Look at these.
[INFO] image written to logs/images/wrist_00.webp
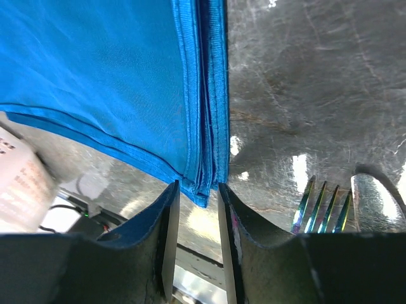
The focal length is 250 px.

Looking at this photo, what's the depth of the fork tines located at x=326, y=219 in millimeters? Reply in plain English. About 125 millimetres from the camera.
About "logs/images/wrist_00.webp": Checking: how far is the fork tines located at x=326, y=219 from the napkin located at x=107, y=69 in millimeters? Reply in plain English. It's about 138 millimetres.
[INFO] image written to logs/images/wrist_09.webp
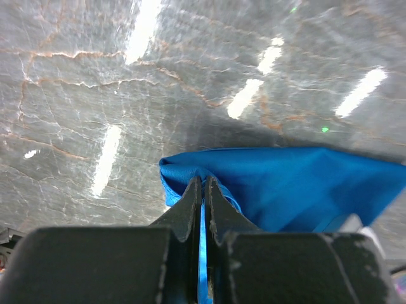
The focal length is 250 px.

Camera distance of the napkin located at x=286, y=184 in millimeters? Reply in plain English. It's roughly 215 millimetres from the lens.
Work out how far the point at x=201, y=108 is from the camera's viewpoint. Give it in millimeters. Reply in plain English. Roughly 183 millimetres from the viewpoint.
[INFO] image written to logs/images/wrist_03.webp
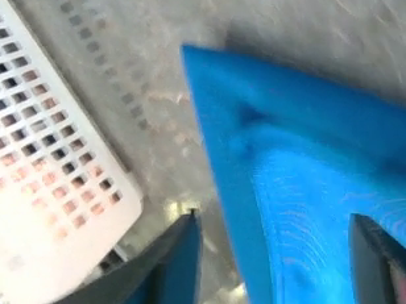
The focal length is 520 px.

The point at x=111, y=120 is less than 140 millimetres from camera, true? no
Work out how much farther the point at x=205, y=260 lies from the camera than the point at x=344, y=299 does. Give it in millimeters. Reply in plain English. I'd say 141 millimetres.
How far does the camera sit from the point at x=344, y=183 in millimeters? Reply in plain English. The point at x=344, y=183 sits about 153 millimetres away.
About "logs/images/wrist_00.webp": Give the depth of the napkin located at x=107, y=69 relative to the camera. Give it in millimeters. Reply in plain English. About 131 millimetres.
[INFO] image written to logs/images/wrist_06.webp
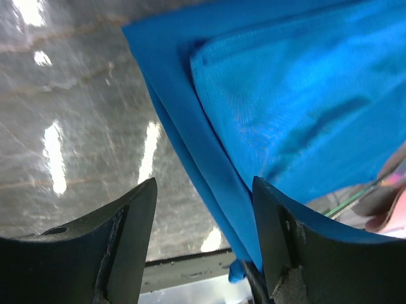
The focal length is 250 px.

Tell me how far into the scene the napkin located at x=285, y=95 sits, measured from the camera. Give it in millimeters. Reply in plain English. I'd estimate 160 millimetres.
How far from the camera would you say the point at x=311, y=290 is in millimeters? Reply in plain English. 69 millimetres.
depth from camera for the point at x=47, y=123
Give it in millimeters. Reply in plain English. I'd estimate 133 millimetres.
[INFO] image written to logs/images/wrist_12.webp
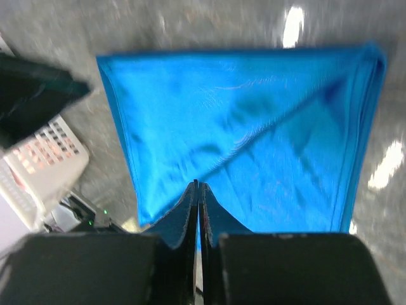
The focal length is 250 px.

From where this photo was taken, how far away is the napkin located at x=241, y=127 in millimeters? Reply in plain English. 195 millimetres from the camera.
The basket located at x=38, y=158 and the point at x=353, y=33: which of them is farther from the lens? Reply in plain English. I'd go with the basket located at x=38, y=158.
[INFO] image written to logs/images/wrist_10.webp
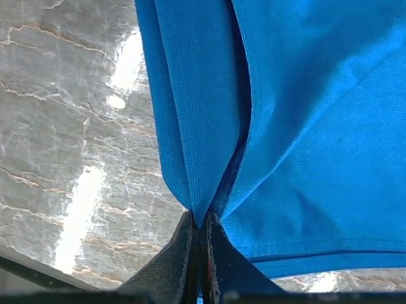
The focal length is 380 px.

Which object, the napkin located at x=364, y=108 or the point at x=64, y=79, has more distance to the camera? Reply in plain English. The point at x=64, y=79 is further away.
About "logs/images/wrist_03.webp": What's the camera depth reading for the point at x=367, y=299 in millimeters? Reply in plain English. It's roughly 120 millimetres from the lens.
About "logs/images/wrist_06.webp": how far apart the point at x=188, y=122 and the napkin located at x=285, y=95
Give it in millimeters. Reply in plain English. Looks like 67 millimetres.
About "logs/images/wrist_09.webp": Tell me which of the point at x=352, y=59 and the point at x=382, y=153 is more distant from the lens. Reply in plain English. That would be the point at x=382, y=153.
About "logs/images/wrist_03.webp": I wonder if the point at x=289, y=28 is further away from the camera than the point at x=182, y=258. yes
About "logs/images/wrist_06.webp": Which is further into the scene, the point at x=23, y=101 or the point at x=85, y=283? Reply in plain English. The point at x=23, y=101, I'd say.
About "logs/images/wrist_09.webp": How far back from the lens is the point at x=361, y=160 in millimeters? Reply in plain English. Roughly 196 millimetres from the viewpoint.
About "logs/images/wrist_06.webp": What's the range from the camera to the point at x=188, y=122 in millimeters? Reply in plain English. 141 millimetres from the camera.
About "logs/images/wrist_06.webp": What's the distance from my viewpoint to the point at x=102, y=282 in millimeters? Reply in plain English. Roughly 73 millimetres.
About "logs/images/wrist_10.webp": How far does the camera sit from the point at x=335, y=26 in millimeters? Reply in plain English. 155 millimetres or so.
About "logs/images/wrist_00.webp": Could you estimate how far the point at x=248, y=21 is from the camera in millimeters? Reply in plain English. Its depth is about 78 millimetres.
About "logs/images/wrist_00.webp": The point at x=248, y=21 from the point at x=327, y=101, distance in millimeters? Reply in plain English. approx 37 millimetres
